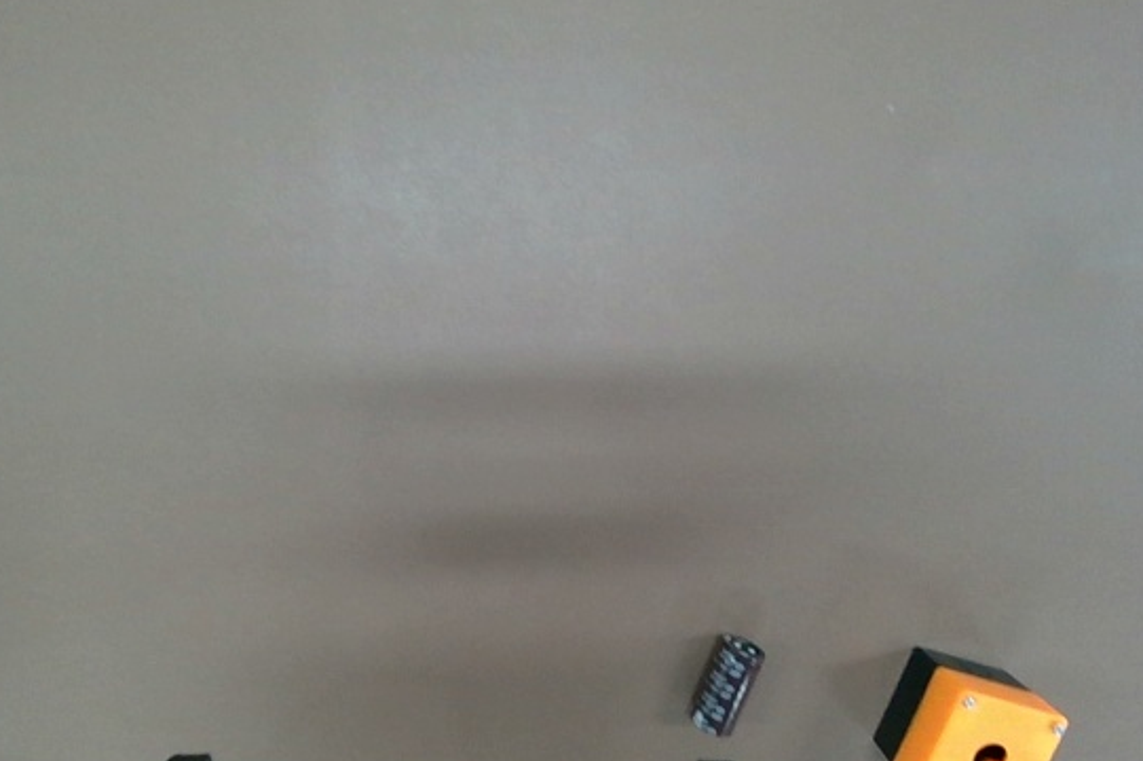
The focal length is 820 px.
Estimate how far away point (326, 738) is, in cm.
57.0
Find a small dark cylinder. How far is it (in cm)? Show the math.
Position in the image: (729, 681)
Edge pixels: (703, 733), (745, 638)
Apparent size = sqrt((745 - 703)^2 + (733 - 638)^2) = 104 px
Physical size: about 6.9 cm
Distance from the camera = focal length * physical size / apparent size = 820 * 6.9 / 104 = 54.4 cm
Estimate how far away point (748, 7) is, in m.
0.46
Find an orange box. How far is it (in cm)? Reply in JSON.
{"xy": [977, 738], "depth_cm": 49.8}
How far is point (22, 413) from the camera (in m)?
0.52
